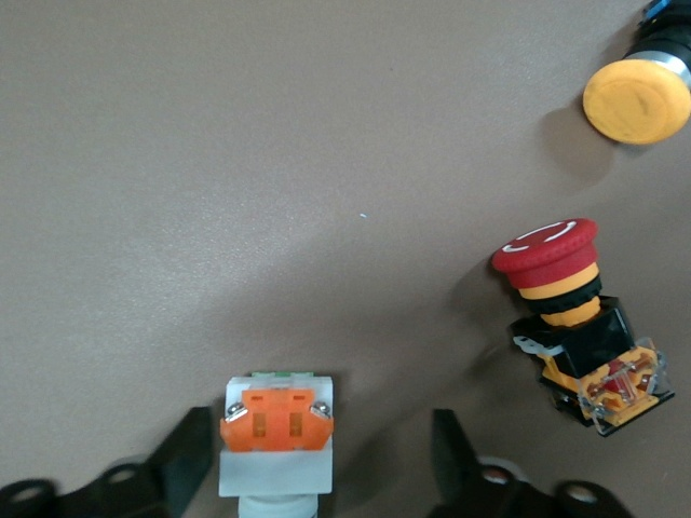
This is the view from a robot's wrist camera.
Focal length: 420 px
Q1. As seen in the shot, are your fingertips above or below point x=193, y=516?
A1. above

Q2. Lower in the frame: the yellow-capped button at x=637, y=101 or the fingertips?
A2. the fingertips

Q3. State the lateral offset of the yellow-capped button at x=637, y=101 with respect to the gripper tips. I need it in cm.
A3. 12 right

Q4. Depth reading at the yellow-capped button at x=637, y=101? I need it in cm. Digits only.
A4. 16

